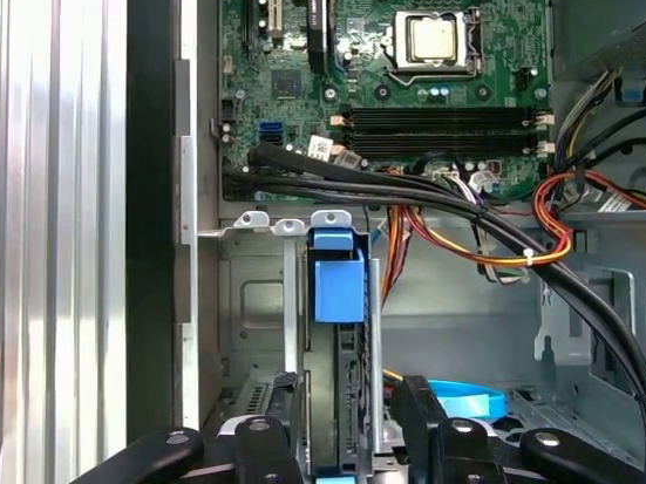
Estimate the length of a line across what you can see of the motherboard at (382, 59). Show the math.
Actual size ≈ 24.4 cm
Endpoints: (219, 59), (546, 59)
Apparent size = 546 - 219 = 327 px
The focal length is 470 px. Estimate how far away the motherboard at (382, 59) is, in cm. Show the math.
Distance from the camera = focal length * actual size / apparent size = 470 * 24.4 / 327 = 35.1 cm
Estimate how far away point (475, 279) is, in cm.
35.6
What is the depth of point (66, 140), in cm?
35.7
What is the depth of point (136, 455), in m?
0.093
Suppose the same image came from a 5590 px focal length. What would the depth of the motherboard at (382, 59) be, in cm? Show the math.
Distance from the camera = focal length * actual size / apparent size = 5590 * 24.4 / 327 = 417.1 cm
